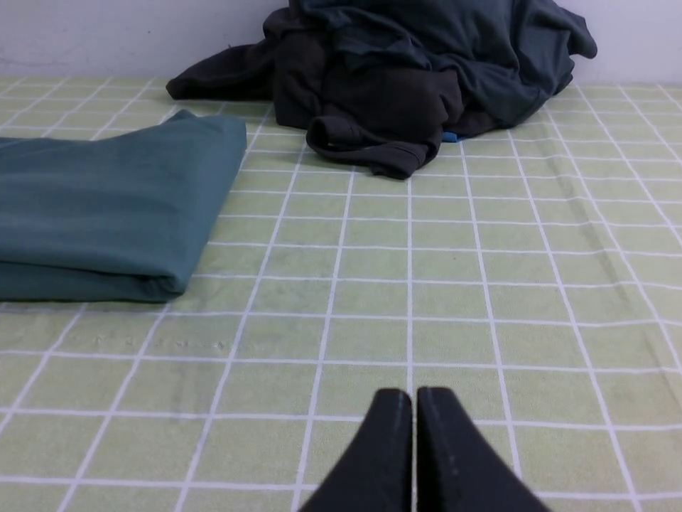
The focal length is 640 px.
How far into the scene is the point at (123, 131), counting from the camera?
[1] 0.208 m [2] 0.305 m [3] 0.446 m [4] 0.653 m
[4] 0.653 m
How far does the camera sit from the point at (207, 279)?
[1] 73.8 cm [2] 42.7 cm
[2] 42.7 cm
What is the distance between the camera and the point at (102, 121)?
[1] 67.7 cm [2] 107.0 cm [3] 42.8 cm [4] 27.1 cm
[1] 67.7 cm
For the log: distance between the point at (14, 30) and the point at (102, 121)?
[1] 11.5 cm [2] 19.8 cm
[2] 19.8 cm
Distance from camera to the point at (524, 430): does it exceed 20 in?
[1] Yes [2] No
[2] No
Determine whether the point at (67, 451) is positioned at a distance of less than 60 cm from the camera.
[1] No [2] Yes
[2] Yes
